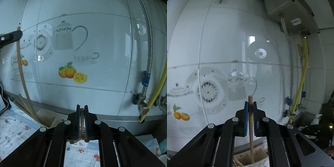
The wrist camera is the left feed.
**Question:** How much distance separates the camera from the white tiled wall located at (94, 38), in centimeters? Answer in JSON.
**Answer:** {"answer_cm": 20.2}

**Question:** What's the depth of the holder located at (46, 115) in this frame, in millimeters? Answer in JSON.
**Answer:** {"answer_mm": 256}

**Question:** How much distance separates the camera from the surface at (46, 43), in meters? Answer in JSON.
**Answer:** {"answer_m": 0.231}

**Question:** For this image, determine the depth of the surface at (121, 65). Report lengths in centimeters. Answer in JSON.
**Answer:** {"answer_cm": 21.5}

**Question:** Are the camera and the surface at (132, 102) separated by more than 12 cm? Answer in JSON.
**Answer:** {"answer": true}

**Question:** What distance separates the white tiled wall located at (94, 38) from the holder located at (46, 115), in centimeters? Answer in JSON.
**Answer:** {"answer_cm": 30.8}

